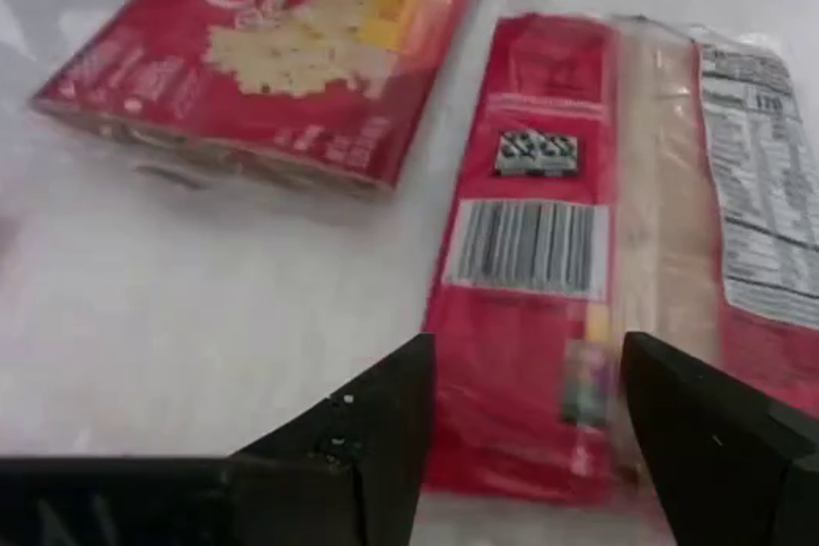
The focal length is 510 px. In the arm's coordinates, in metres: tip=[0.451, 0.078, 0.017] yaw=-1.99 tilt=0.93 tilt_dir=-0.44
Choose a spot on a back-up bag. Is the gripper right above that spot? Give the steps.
Back-up bag: pixel (516, 428)
Going straight down, the gripper lands at: (527, 351)
Error right in the image: about -0.003 m
Error up in the image: about -0.017 m
Image right, in the arm's axes = (cos(yaw), sin(yaw)) = (cos(-1.99), sin(-1.99)) = (-0.407, -0.913)
Image up, in the arm's axes = (-sin(yaw), cos(yaw)) = (0.913, -0.407)
Move = error right * image right + error up * image up = -0.003 * (-0.407, -0.913) + (-0.017) * (0.913, -0.407) = (-0.014, 0.010) m
Target = tip + move = (0.451, 0.078) + (-0.014, 0.010) = (0.437, 0.088) m
Distance to move = sqrt((-0.014)^2 + 0.010^2) = 0.017 m
Lined up (within 0.02 m)? 0.017 < 0.02, so yes
